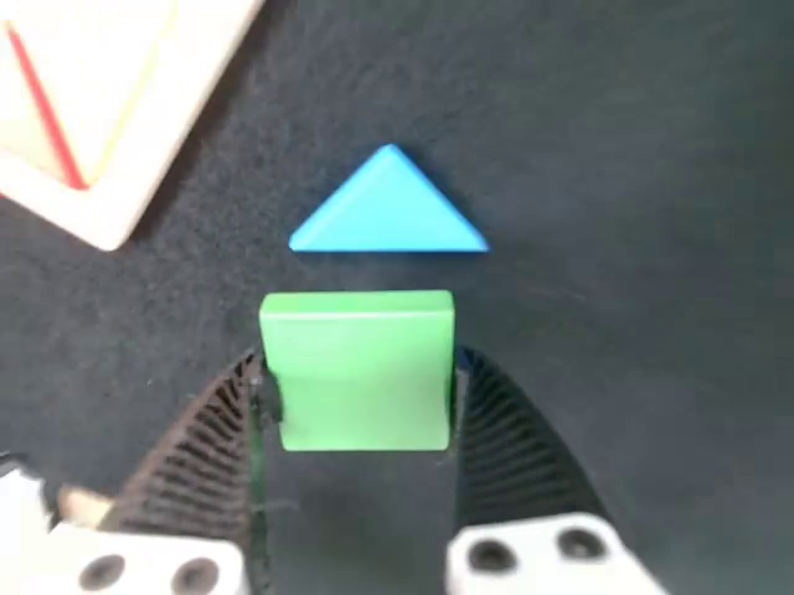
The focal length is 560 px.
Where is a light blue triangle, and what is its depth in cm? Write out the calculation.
Location: (388, 206)
Edges: (388, 144), (388, 252)
Apparent span = 252 − 144 = 108 px
Physical span ≈ 2.7 cm
Distance = focal length × physical span / apparent span = 560 × 2.7 / 108 = 14.0 cm
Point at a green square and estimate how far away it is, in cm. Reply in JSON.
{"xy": [360, 371], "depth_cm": 12.2}
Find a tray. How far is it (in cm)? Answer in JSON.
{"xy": [104, 211], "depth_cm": 14.1}
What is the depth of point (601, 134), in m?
0.142
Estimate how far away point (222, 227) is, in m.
0.150
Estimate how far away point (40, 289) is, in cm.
15.6
